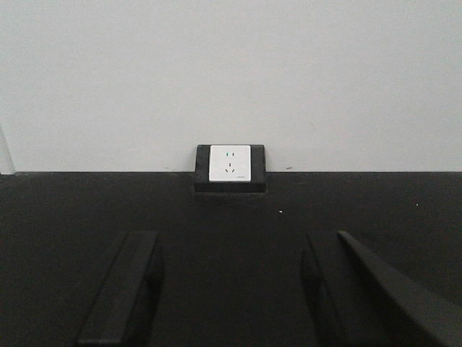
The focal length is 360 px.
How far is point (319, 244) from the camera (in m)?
0.11
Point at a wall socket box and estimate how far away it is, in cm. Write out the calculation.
Position in the image: (227, 168)
Endpoints: (195, 168), (265, 168)
Span in the image = 265 - 195 = 70 px
True span ≈ 14.4 cm
Depth = focal length × true span / span in the image = 360 × 14.4 / 70 = 74.1 cm
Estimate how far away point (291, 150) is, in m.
0.78
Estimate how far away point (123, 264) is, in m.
0.10
